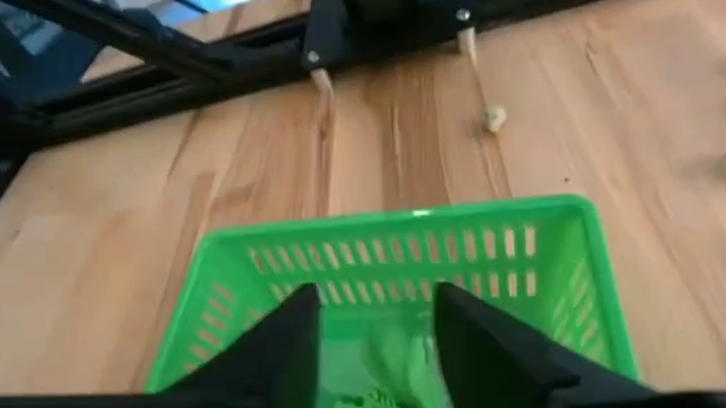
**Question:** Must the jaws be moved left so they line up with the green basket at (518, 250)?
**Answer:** no

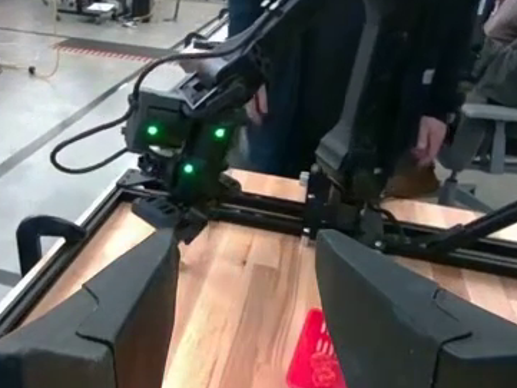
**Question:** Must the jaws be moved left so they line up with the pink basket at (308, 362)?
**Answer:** no

